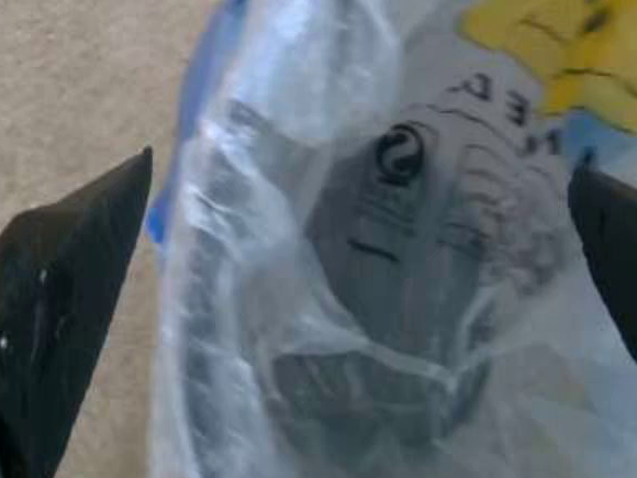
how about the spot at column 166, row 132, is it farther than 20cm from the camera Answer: Yep
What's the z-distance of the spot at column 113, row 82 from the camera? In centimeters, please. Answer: It's 40.2cm away.
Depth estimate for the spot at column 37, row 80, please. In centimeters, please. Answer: 39.3cm from the camera.
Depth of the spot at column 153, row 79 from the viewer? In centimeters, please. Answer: Looks like 40.7cm.
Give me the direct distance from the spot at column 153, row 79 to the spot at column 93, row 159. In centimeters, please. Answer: Looks like 6.3cm.
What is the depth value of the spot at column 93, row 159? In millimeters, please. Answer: It's 396mm away.
